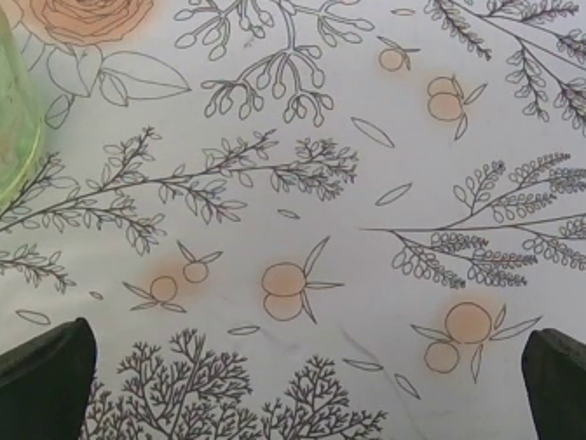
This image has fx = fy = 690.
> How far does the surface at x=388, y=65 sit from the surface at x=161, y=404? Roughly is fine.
4 inches
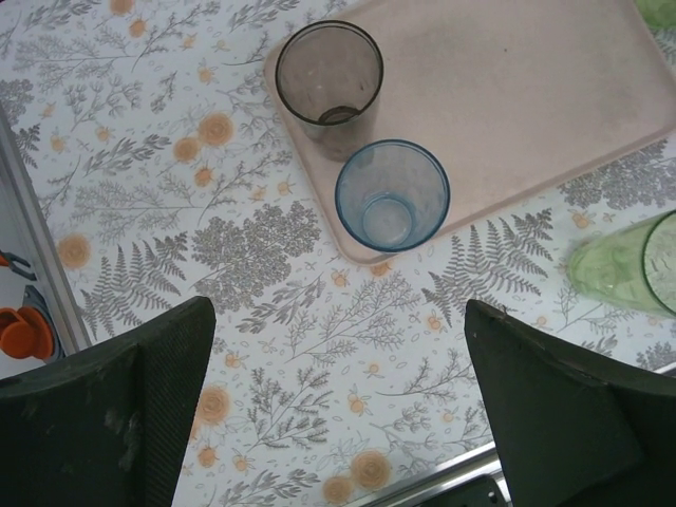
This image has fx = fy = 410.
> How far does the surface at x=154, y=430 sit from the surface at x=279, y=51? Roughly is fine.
18 inches
